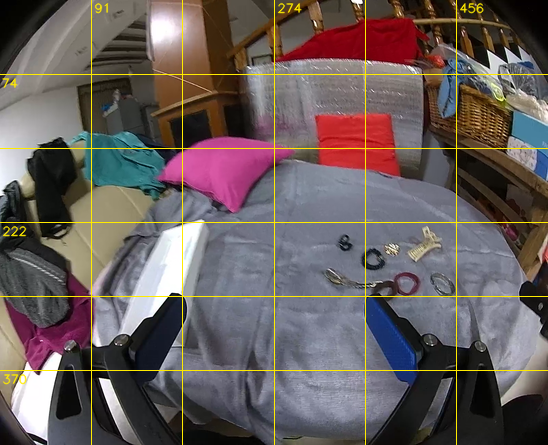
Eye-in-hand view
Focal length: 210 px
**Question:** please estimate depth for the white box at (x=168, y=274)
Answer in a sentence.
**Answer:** The white box at (x=168, y=274) has a depth from the camera of 0.456 meters.

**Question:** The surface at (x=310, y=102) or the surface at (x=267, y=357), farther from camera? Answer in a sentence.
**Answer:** Ranking the surface at (x=310, y=102) and the surface at (x=267, y=357) by depth, the farther comes out as the surface at (x=310, y=102).

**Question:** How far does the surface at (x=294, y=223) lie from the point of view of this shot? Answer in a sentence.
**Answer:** The image puts the surface at (x=294, y=223) at a depth of 0.585 meters.

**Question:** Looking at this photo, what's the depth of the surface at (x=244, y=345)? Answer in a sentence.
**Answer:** The camera is separated from the surface at (x=244, y=345) by 0.302 meters.

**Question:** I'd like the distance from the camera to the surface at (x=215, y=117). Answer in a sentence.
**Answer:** From where the picture was taken, the surface at (x=215, y=117) is about 0.913 meters away.

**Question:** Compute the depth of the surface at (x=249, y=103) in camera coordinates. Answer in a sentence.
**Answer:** From where the picture was taken, the surface at (x=249, y=103) is about 1.016 meters away.

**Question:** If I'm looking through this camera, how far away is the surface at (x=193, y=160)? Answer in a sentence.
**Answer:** The distance from the camera to the surface at (x=193, y=160) is 0.671 meters.

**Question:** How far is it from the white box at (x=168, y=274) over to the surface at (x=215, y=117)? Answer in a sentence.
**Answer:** The white box at (x=168, y=274) and the surface at (x=215, y=117) are 0.826 meters apart.

